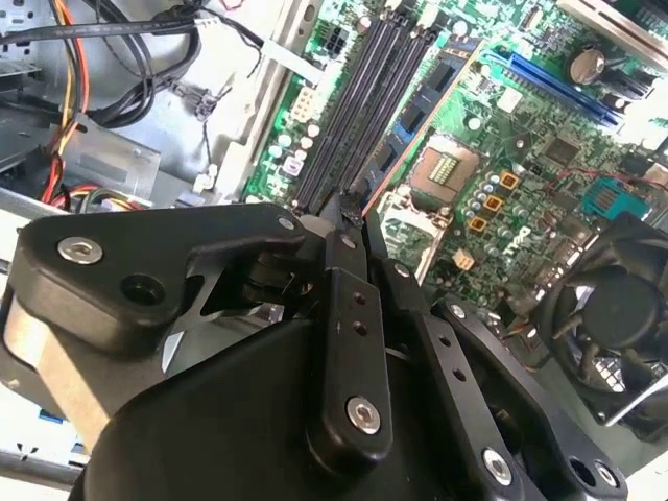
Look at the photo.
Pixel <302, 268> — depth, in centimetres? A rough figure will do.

The depth is 11 cm.

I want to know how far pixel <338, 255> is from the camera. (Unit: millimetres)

The camera is 114 mm from pixel <338, 255>.

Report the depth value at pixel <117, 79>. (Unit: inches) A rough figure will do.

Depth: 10 in.

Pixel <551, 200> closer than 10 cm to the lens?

nope

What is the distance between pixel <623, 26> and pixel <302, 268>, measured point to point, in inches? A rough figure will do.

Approximately 10 in.

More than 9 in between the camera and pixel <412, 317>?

nope

